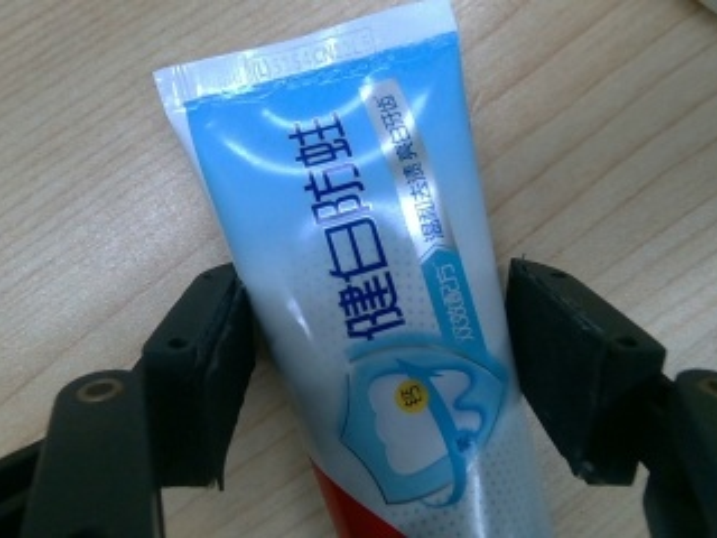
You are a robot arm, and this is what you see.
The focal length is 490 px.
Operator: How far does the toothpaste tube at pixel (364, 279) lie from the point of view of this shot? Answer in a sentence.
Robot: The camera depth at the toothpaste tube at pixel (364, 279) is 87 mm.
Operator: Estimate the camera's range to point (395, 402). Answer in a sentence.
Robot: Point (395, 402) is at a depth of 88 mm.
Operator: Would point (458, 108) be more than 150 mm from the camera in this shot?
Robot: no
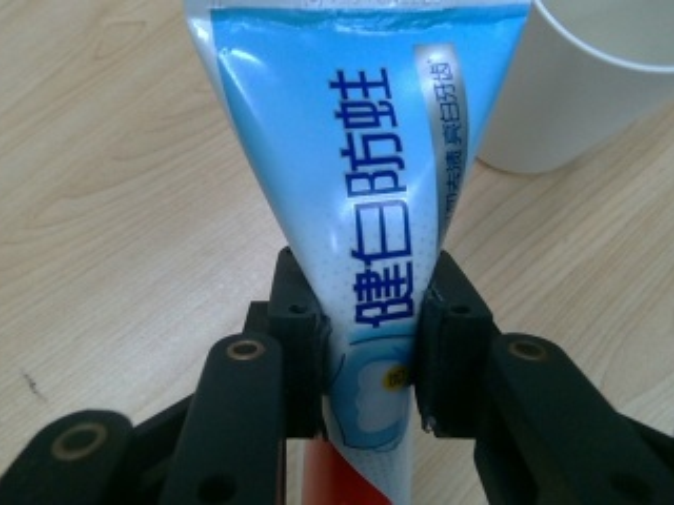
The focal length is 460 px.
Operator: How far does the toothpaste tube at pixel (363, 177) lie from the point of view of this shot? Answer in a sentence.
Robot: The camera depth at the toothpaste tube at pixel (363, 177) is 78 mm.
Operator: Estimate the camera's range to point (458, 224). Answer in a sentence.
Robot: Point (458, 224) is at a depth of 216 mm.
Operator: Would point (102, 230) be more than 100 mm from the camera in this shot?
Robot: yes
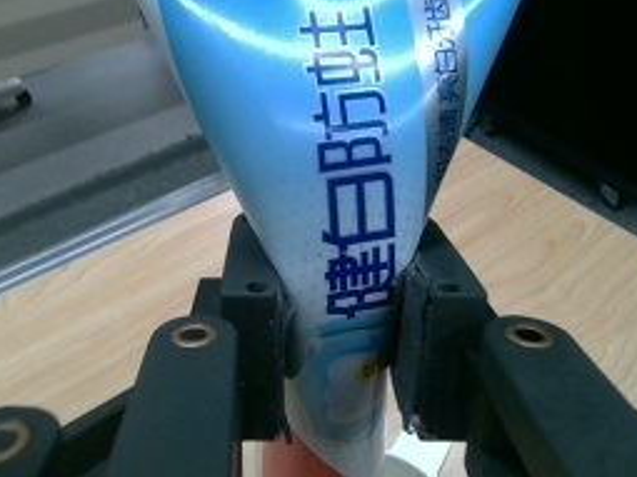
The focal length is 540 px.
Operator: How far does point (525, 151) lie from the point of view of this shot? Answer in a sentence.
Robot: The camera depth at point (525, 151) is 1563 mm.
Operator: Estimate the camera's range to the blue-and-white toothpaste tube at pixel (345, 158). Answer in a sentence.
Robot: The blue-and-white toothpaste tube at pixel (345, 158) is at a depth of 78 mm.
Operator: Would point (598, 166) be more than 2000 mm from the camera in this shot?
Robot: no
